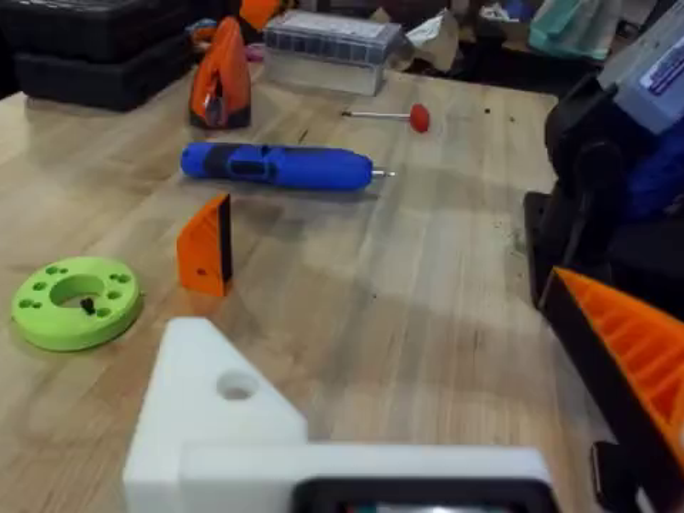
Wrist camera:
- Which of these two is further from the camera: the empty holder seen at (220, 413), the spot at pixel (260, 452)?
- The empty holder seen at (220, 413) sits farther back.
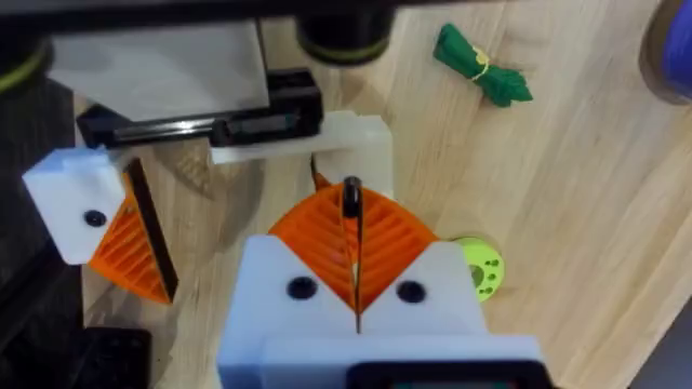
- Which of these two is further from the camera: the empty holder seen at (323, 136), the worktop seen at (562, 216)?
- The worktop sits farther back.
